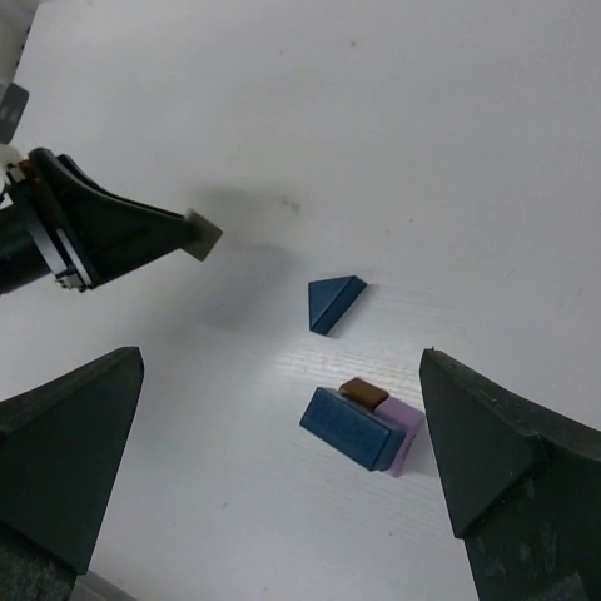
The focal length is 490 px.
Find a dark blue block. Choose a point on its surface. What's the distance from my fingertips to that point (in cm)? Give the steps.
Where the fingertips would meet: pixel (278, 360), depth ≈ 14.9 cm
Dark blue block: pixel (371, 441), depth ≈ 30.8 cm
Forward = object depth - fingertip depth = 30.8 - 14.9 = 15.9 cm
Right of the fingertips ≈ 5.2 cm
Down from the fingertips ≈ 7.2 cm
Distance = sqrt(forward^2 + right^2 + down^2) = sqrt(15.9^2 + 5.2^2 + 7.2^2) = 18.2 cm
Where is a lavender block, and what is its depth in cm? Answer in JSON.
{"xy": [393, 410], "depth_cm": 36.0}
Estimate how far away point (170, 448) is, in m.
0.462
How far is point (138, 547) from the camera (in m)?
0.455
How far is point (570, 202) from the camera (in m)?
0.349
